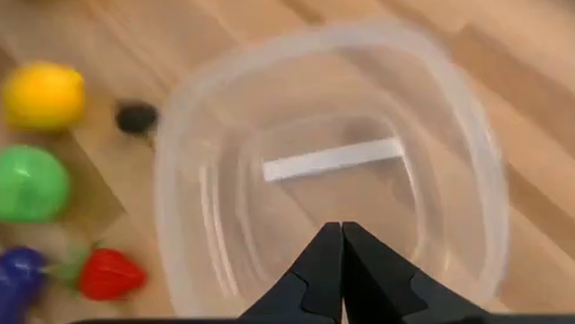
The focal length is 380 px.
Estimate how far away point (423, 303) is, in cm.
6.2
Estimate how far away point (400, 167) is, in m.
0.226
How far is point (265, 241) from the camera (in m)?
0.231
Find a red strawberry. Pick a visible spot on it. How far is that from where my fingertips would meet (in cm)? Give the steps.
Where the fingertips would meet: at (345, 239), depth ≈ 10.9 cm
Red strawberry: at (113, 276), depth ≈ 22.5 cm
Forward = object depth − fingertip depth = 22.5 − 10.9 = 11.6 cm
Right of the fingertips ≈ -12.5 cm
Down from the fingertips ≈ 4.2 cm
Straight-line distance = √(forward² + right² + down²) = √(11.6² + (-12.5)² + 4.2²) = 17.6 cm
